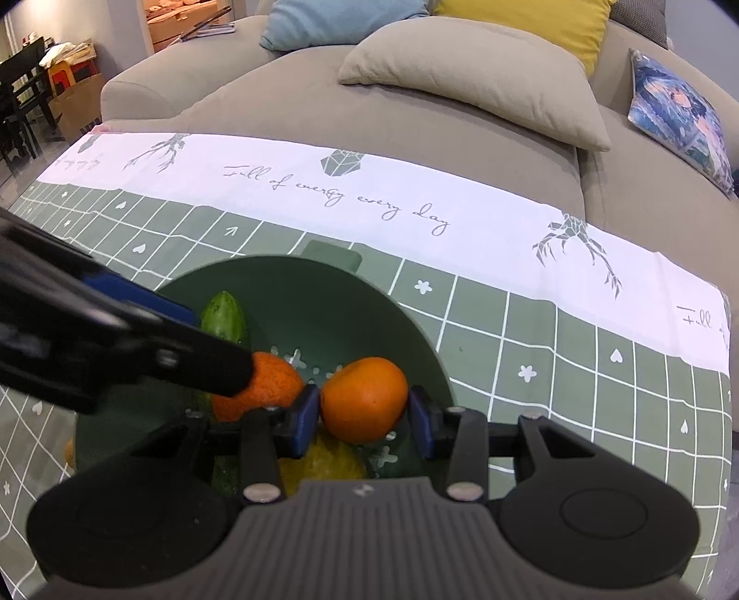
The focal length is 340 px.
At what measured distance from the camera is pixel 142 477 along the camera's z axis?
0.171 feet

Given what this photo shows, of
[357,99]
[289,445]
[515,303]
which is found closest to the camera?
[289,445]

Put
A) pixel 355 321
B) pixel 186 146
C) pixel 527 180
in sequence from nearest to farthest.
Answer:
pixel 355 321 → pixel 527 180 → pixel 186 146

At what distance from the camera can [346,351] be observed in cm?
21.4

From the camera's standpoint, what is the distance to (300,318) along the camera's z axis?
211 mm

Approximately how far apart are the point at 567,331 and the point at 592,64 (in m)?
0.797

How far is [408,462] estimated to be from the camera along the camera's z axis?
0.591 feet

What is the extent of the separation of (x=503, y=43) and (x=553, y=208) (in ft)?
1.209

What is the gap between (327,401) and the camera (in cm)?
13.5

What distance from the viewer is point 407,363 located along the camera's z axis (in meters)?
0.175

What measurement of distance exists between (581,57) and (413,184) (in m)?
0.687

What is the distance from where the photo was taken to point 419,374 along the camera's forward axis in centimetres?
16.7

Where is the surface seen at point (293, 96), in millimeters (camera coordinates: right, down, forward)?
(-119, -358, 488)

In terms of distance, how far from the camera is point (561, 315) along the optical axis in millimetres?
265

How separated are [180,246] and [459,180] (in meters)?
0.309

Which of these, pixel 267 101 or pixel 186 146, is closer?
pixel 186 146

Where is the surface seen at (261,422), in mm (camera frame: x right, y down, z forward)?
(-28, 30, 88)

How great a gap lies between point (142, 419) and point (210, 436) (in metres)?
0.128

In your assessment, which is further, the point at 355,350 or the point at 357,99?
the point at 357,99

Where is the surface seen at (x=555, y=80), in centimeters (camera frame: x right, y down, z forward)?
(30.2, -36.5, 39.5)

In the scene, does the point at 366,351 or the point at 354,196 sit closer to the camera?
the point at 366,351

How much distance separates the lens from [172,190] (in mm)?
356

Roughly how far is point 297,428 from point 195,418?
30mm
